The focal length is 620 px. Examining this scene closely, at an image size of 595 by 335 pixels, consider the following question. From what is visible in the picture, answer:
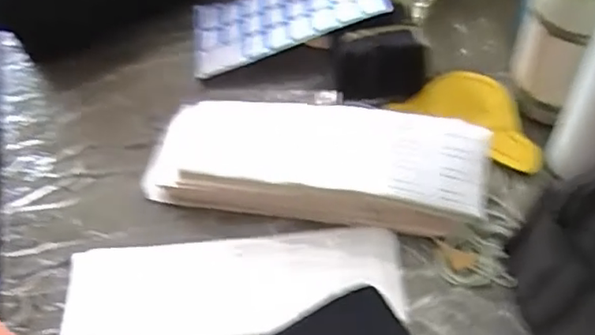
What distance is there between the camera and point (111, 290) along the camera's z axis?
513 mm

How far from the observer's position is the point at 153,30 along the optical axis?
0.681 meters

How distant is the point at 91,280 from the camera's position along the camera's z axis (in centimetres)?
51.7

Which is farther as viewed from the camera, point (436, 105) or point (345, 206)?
point (436, 105)

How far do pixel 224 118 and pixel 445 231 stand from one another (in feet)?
0.728

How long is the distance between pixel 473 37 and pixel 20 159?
0.470 m

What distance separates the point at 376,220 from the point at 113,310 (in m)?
0.224

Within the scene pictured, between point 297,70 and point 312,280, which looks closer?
point 312,280

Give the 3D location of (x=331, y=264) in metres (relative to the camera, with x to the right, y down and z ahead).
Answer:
(0.029, 0.079, 0.509)

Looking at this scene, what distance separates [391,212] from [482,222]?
0.074 meters

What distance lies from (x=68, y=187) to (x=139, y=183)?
0.068 meters

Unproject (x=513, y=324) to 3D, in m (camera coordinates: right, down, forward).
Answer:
(0.166, 0.120, 0.469)

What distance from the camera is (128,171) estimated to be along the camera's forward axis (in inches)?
22.84

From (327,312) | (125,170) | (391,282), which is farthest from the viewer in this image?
(125,170)

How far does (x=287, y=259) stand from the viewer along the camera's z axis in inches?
20.30

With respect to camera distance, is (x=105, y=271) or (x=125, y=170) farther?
(x=125, y=170)

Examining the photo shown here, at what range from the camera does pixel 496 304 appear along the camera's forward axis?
0.479m

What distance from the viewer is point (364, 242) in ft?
1.686

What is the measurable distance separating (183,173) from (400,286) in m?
0.205

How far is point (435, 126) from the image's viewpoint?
0.531m

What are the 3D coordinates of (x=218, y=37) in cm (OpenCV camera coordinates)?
(-8.3, -13.9, 66.7)

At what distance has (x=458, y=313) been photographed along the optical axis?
47.9cm

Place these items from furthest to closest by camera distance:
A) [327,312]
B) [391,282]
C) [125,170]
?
[125,170], [391,282], [327,312]
